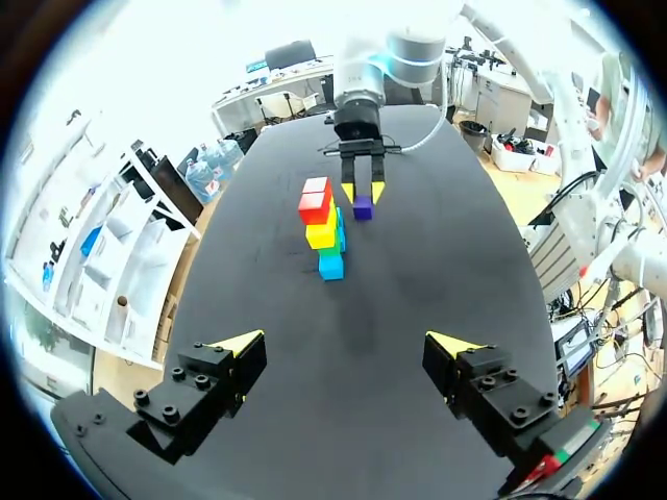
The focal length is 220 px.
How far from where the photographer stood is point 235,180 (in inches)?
22.07

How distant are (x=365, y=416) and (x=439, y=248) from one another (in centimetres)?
27.1

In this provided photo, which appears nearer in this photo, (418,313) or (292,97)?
(418,313)

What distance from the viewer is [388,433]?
0.655 feet

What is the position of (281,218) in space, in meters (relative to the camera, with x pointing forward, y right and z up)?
(0.430, -0.125, 0.074)

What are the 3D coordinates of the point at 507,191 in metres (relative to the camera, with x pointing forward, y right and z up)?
(1.358, 1.320, 0.514)

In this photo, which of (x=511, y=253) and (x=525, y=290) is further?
(x=511, y=253)

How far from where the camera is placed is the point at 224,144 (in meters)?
1.715

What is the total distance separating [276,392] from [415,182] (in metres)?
0.451

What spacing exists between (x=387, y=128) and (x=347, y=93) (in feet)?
1.030

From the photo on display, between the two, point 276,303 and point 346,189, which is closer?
point 276,303

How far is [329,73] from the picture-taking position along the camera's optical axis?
1.739 metres

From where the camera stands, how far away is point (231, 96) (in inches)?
77.86

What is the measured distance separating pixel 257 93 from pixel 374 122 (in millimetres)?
3052

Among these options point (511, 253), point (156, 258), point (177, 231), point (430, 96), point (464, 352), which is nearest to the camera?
point (464, 352)

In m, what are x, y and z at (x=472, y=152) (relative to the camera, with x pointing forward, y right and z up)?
(0.458, 0.338, 0.268)

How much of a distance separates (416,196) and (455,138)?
301mm

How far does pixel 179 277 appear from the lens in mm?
1428

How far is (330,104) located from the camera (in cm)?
183.6

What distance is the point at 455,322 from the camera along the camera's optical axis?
0.263 m

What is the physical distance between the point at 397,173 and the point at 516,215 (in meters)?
1.400

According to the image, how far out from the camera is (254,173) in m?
0.557

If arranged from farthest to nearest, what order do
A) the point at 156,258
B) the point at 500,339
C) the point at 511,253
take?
the point at 156,258, the point at 511,253, the point at 500,339
